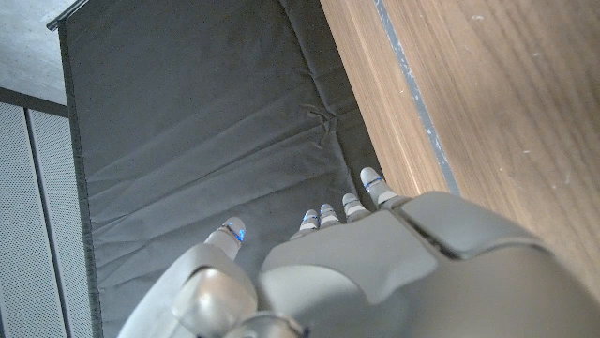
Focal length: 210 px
<question>Would point (402, 139) be more than 6 inches from the camera in this shot? Reply YES or NO.</question>
<answer>YES</answer>
<question>Which one is closer to the lens, point (452, 13) or point (193, 17), in this image? Answer in a sentence.</question>
<answer>Measured from the camera, the closer of point (452, 13) and point (193, 17) is point (452, 13).</answer>
<question>What's the camera depth reading for point (406, 95)? A rough figure will do. Tell me briefly.</question>
<answer>The distance from the camera to point (406, 95) is 10 inches.</answer>
<question>Find the distance between point (219, 120) and the camera. A rough figure will do. Tell me briefly.</question>
<answer>Measured from the camera, point (219, 120) is 22 inches away.</answer>
<question>How far back from the lens is point (276, 237)? A rough figure will do. Tell me briefly.</question>
<answer>The camera's distance to point (276, 237) comes out to 20 inches.</answer>
<question>Tell me the distance between the camera and point (258, 24). A rough figure will do. Tell me briefly.</question>
<answer>The distance from the camera to point (258, 24) is 22 inches.</answer>
<question>I'd like to know the distance between point (193, 17) and point (219, 120). A rough figure will do. Answer in a sentence.</question>
<answer>The real-world distance between point (193, 17) and point (219, 120) is approximately 13 inches.</answer>
<question>How distant is point (276, 237) from point (406, 95)? A rough figure will do. Tell me briefly.</question>
<answer>The Euclidean distance from point (406, 95) to point (276, 237) measures 15 inches.</answer>
